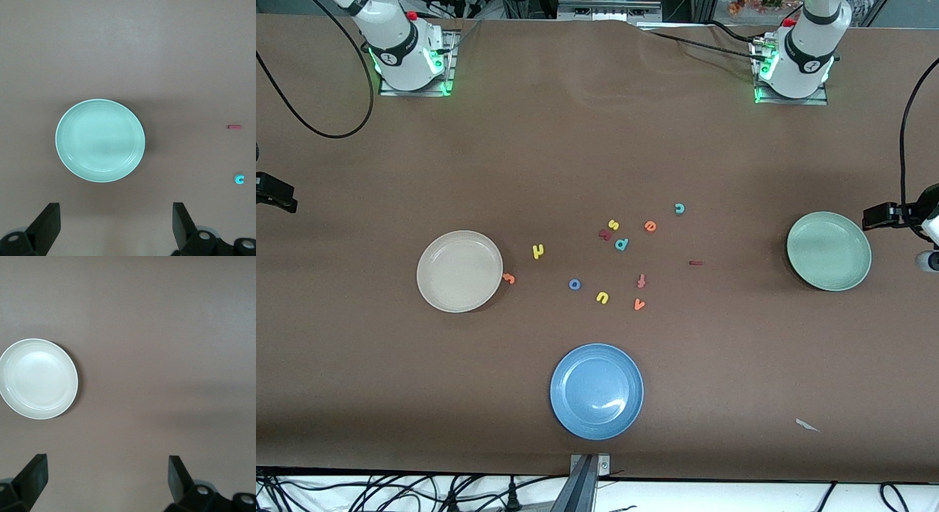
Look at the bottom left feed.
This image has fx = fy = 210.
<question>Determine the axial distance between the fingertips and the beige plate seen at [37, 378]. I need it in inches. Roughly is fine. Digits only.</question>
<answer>14</answer>
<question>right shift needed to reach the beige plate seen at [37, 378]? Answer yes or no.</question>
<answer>No.</answer>
